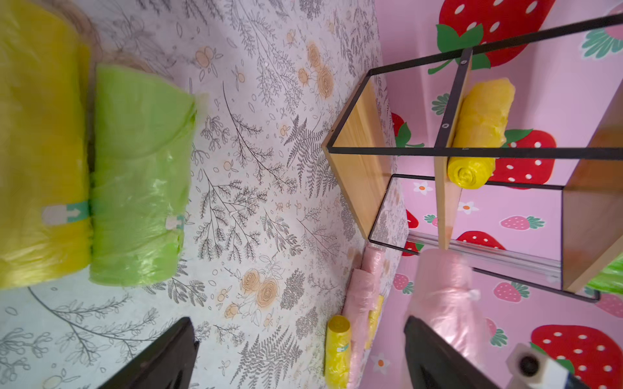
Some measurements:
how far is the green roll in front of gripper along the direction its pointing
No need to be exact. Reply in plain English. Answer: Something like 7 cm.
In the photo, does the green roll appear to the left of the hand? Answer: yes
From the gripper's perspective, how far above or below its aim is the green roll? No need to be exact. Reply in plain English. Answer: A correction of 3 cm up.
